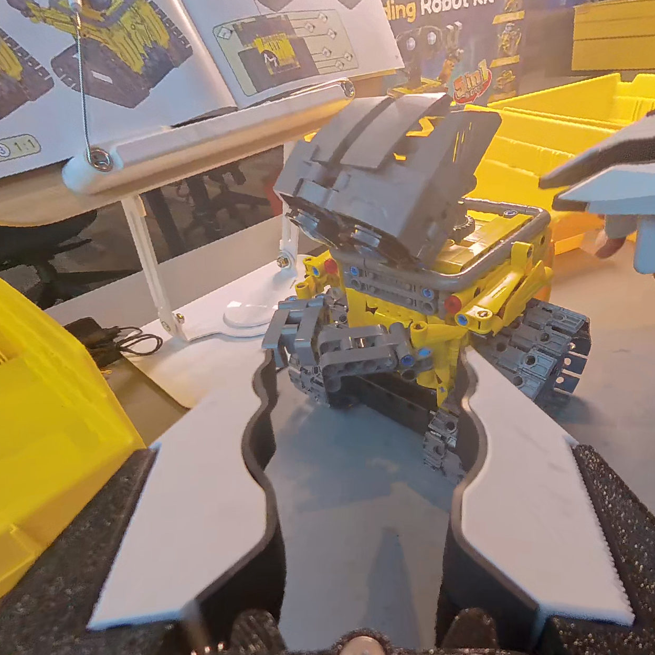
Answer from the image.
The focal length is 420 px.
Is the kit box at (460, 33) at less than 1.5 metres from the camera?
Yes

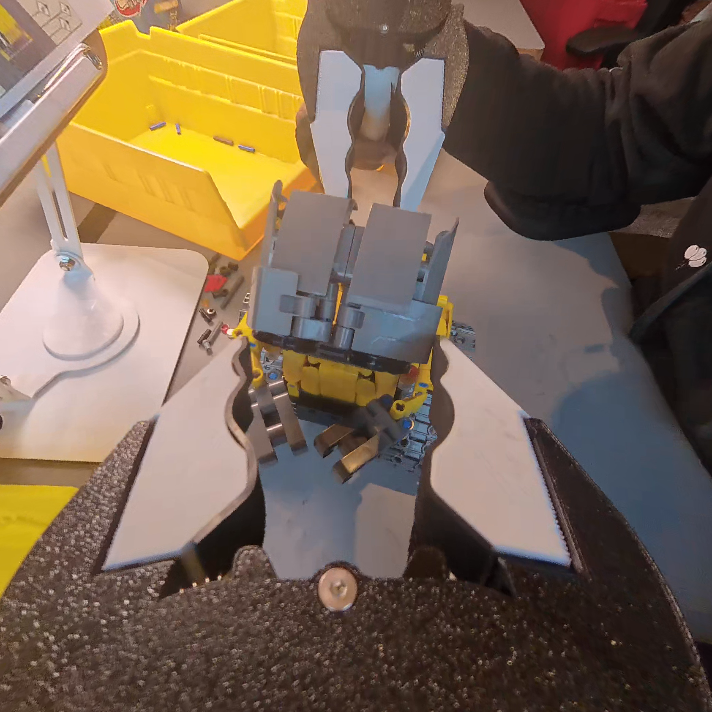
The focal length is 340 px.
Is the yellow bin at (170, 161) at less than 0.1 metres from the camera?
No

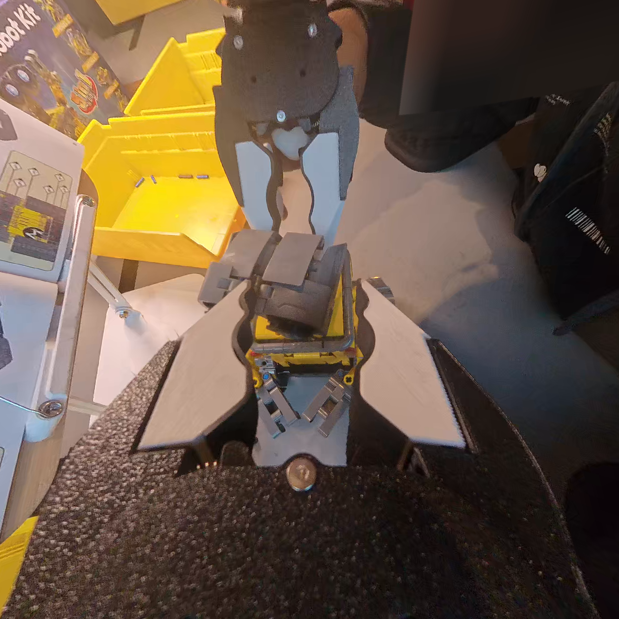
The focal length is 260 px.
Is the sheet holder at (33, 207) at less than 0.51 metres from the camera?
Yes

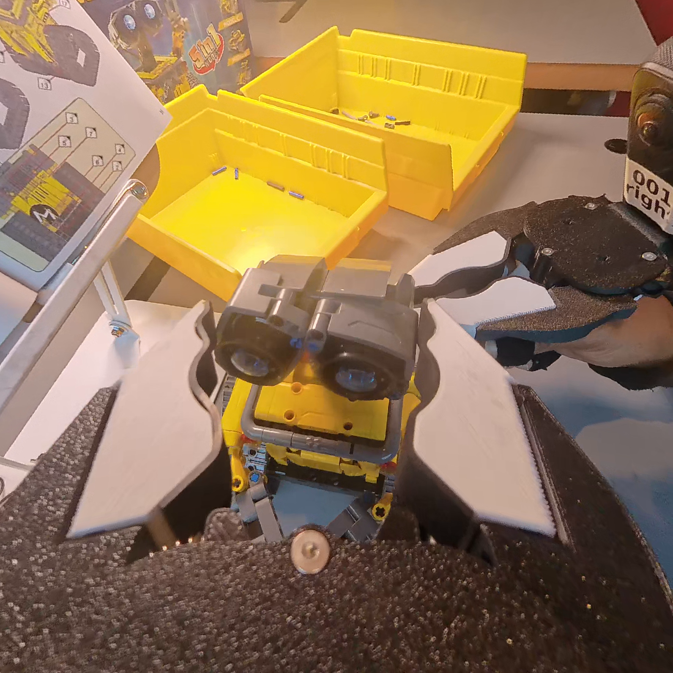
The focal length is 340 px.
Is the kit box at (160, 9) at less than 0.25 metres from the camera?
No

